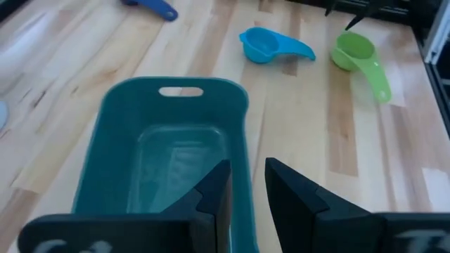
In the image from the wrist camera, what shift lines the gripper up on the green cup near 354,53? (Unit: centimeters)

20.3 centimetres to the right, then 4.6 centimetres up.

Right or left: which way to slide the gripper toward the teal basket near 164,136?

Left.

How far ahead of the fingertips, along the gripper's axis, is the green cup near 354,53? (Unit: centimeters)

Roughly 30.6 centimetres.

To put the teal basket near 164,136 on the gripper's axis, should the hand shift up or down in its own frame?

Down.

